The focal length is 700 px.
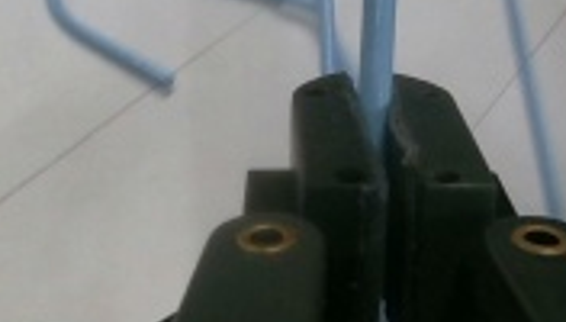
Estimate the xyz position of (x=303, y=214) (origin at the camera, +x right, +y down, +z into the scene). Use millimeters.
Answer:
(3, 7, 89)

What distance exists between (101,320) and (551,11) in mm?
259

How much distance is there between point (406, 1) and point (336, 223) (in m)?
0.233

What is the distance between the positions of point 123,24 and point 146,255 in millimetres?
86

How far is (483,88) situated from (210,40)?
0.385ft

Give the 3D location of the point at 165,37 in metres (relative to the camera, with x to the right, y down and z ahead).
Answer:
(-0.041, -0.043, 0.249)

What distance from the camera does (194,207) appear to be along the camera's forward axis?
218mm

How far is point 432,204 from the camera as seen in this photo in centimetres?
8.5

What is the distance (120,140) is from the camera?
0.222 m

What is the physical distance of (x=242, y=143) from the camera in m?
0.237

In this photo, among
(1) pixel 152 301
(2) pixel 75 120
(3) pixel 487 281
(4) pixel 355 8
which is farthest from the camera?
(4) pixel 355 8

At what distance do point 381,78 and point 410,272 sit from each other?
1.58 inches

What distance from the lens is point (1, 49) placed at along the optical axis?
0.736ft

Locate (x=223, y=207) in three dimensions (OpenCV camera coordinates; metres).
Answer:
(-0.019, 0.015, 0.222)

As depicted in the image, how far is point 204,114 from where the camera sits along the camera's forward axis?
0.780ft

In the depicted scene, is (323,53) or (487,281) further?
(323,53)

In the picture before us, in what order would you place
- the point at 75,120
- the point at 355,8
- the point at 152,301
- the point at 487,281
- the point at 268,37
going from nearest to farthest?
the point at 487,281 → the point at 152,301 → the point at 75,120 → the point at 268,37 → the point at 355,8

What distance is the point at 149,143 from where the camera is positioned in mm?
225

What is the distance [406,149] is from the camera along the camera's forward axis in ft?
0.314

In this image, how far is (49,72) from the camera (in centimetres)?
22.6

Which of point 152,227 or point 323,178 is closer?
point 323,178

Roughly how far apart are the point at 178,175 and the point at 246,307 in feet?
0.515

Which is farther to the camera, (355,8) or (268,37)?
(355,8)
